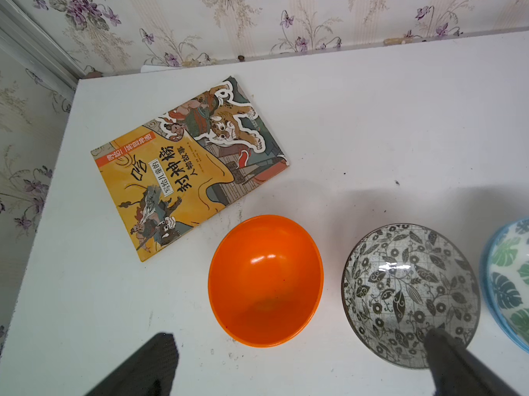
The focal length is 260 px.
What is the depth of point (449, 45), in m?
0.417
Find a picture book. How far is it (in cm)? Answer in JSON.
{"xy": [201, 155], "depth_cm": 37.6}
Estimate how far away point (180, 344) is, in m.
0.306
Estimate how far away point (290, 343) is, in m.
0.296
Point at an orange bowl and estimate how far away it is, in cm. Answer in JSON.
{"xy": [265, 277], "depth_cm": 29.4}
